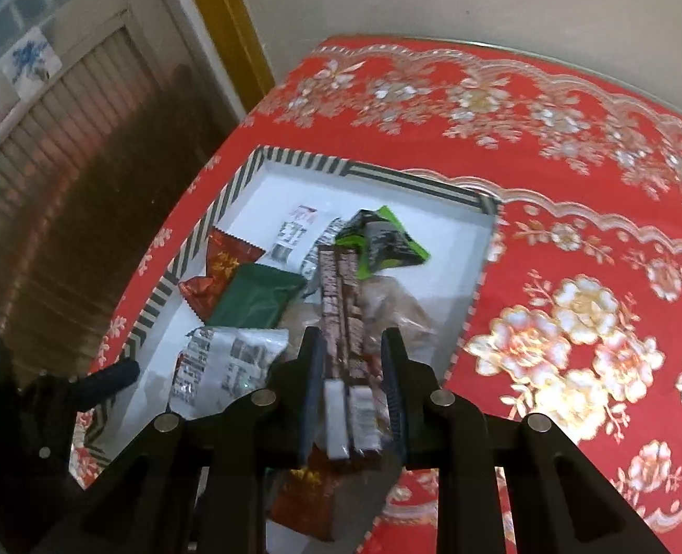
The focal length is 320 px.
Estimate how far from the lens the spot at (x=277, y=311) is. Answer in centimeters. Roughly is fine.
21 centimeters
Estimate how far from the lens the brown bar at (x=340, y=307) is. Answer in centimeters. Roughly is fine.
19 centimeters
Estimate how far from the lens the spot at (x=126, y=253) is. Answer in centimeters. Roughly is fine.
47 centimeters
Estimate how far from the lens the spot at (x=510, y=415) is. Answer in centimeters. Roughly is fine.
18 centimeters
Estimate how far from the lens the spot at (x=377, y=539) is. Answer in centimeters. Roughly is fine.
16 centimeters
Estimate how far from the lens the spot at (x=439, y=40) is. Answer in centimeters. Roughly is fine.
40 centimeters
